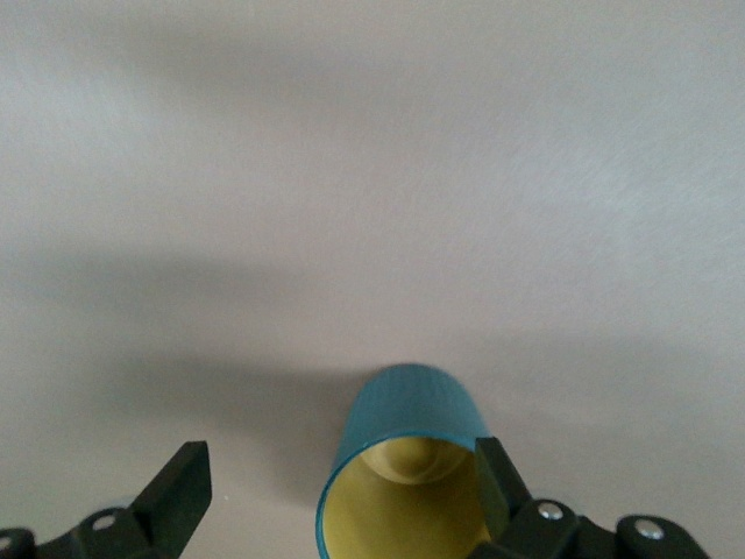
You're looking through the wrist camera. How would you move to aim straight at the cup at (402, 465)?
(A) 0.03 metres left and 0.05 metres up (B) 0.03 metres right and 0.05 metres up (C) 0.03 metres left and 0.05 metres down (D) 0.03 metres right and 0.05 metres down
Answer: D
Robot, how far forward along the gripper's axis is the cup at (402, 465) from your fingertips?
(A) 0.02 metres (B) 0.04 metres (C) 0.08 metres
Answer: C
